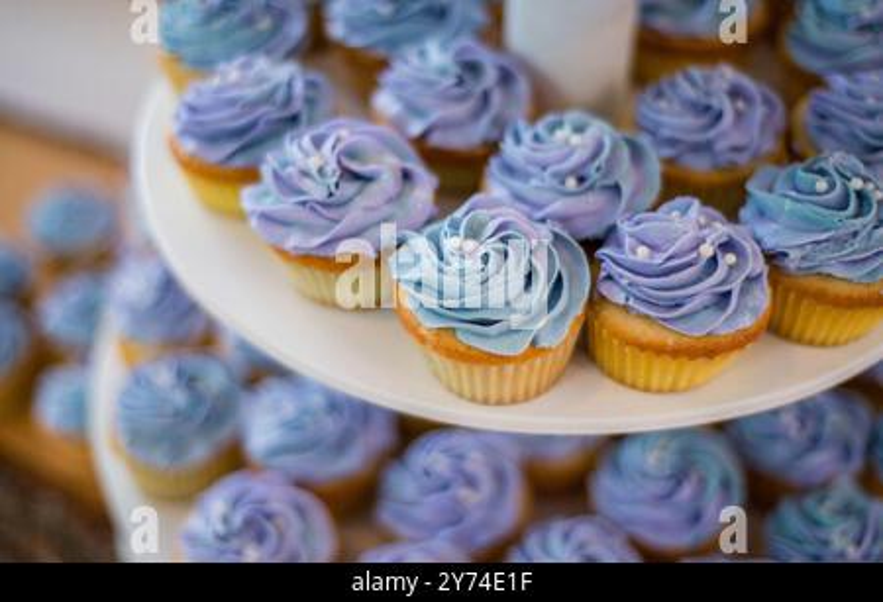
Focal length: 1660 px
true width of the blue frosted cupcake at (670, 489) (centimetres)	7
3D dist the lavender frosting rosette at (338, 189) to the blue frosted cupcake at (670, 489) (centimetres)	21
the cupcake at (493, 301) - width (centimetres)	7
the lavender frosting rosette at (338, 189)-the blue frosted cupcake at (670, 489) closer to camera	lavender frosting rosette
